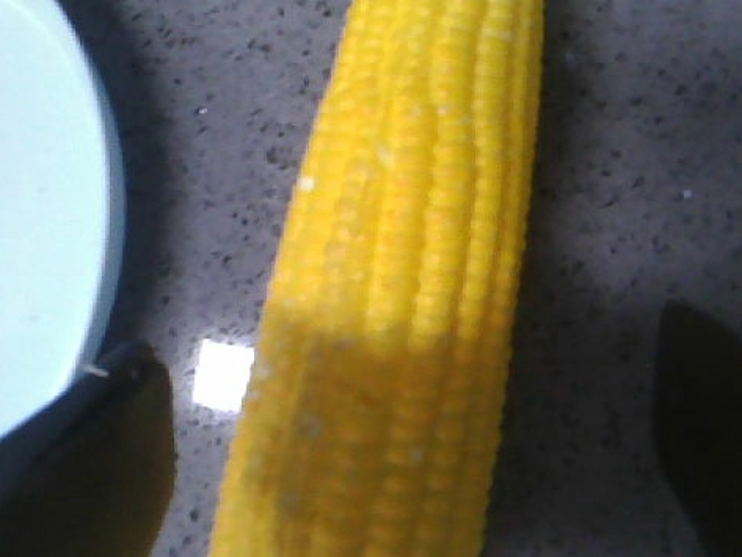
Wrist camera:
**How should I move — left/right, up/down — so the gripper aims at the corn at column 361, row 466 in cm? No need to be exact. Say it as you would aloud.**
Left by one centimetre, down by two centimetres.

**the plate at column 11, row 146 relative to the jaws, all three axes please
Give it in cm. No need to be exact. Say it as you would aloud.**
Left by eleven centimetres, up by one centimetre, forward by ten centimetres.

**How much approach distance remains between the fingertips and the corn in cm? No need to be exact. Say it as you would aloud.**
One centimetre.

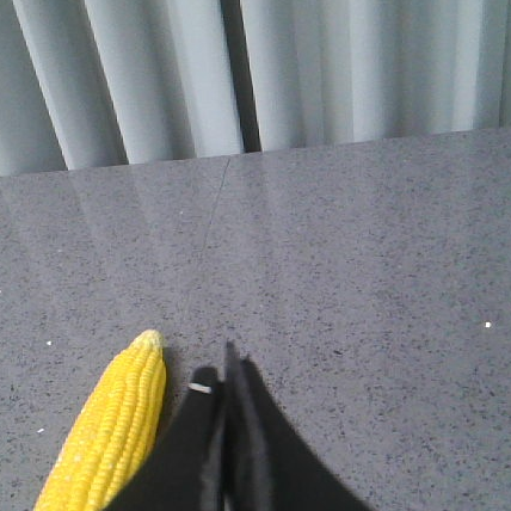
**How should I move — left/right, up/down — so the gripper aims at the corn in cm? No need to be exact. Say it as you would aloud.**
Left by six centimetres, down by fourteen centimetres.

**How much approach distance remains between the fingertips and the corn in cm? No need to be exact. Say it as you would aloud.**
Seventeen centimetres.

